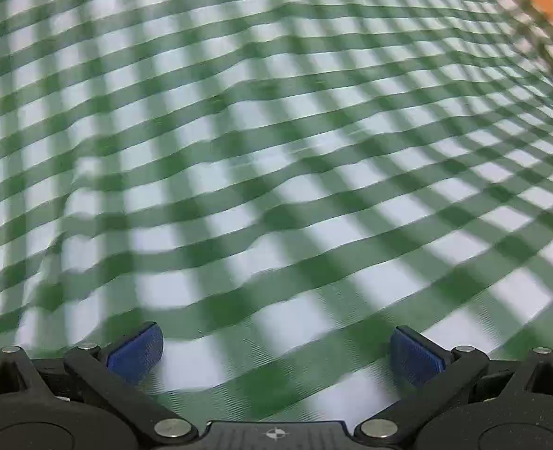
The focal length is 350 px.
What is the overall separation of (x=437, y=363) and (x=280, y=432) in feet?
0.187

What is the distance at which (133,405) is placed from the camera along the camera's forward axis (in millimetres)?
61

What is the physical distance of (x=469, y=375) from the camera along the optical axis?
70 millimetres

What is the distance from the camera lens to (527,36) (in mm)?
510

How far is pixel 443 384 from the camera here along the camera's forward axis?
0.223 ft

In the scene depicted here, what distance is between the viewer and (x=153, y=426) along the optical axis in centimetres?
5.5

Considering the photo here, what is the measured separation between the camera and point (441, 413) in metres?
0.061

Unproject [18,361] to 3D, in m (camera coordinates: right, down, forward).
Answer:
(-0.069, 0.035, 0.070)

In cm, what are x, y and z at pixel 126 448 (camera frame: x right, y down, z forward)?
(-2.6, 3.7, 4.7)

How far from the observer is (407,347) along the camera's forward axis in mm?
110

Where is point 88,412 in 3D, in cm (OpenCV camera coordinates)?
(-3.7, 3.6, 5.4)

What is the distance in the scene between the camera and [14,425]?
0.145 feet

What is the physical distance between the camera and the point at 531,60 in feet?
1.588

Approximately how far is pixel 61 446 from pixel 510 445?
0.078 meters

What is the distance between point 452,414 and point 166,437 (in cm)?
5.4

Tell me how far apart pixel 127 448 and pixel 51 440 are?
0.049 feet
